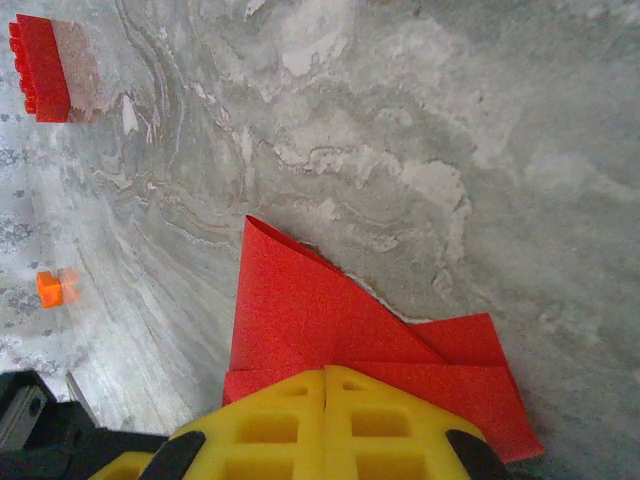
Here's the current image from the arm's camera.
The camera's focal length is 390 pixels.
Input: Can you tell how far the red block at (40, 69) is from the camera? Measure in centimeters. Answer in JSON.
Output: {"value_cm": 26.2}
Input: does the camera sit more than 100 cm from the small orange block at (49, 289)
Answer in JSON.
Output: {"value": false}
Input: what is distance of point (480, 387) to the camera
Measure in centimeters. Answer in JSON.
Output: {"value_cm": 6.4}
